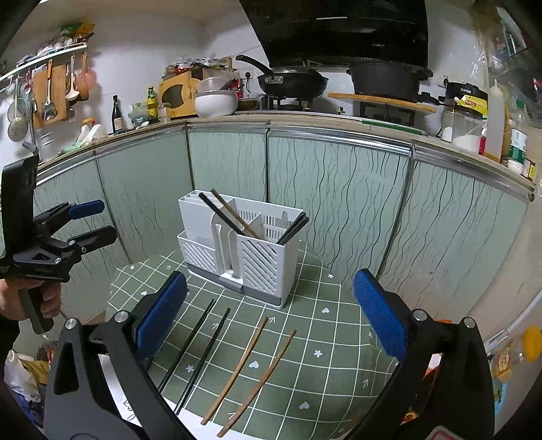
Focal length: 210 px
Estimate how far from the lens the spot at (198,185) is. 97.0 cm
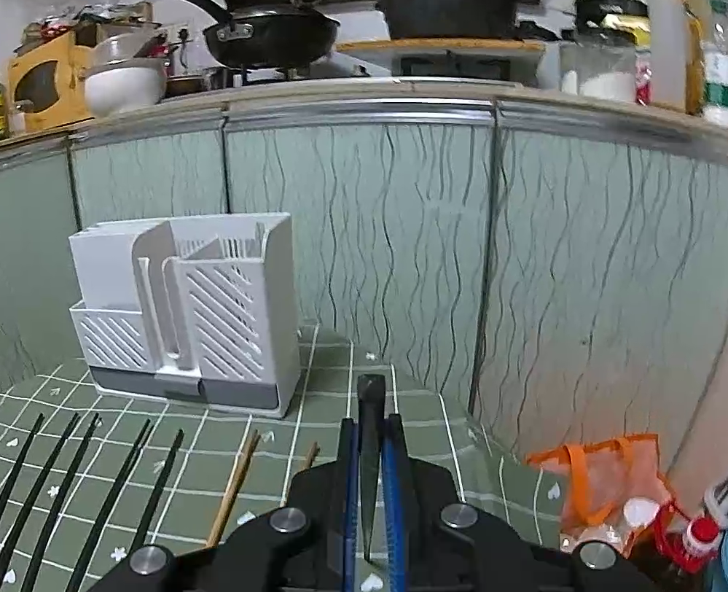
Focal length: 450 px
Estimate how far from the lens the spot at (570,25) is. 92.0 cm
